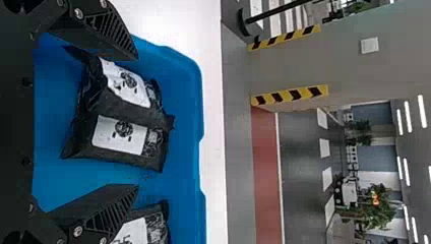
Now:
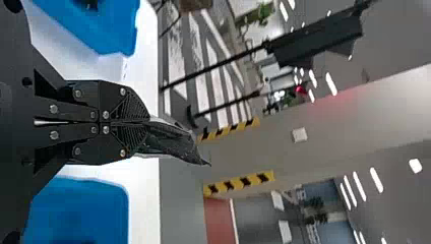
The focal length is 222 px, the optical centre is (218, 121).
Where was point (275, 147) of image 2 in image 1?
[336, 60]
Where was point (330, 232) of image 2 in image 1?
[371, 154]
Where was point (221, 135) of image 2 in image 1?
[273, 44]
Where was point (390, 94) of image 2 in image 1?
out of view
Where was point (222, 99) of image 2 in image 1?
[276, 2]
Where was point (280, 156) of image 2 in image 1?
[339, 69]
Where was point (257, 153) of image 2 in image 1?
[313, 65]
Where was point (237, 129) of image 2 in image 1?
[293, 38]
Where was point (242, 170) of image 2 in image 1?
[293, 82]
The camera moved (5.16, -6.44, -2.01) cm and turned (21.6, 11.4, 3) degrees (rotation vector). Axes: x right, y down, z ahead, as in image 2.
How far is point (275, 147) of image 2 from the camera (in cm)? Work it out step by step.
In image 1: (336, 60)
Lens distortion: small
Without the rotation = (336, 60) rotated by (-21.6, -11.4, -3) degrees = (280, 142)
Parallax in x = 280 − 275 = 5 px, too small to triangulate
Estimated depth ≈ 228.1 cm
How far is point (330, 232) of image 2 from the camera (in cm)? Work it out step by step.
In image 1: (371, 154)
Lens distortion: small
Without the rotation = (371, 154) rotated by (-21.6, -11.4, -3) degrees = (330, 232)
Parallax in x = 330 − 330 = 0 px, too small to triangulate
Estimated depth ≈ 1119.6 cm
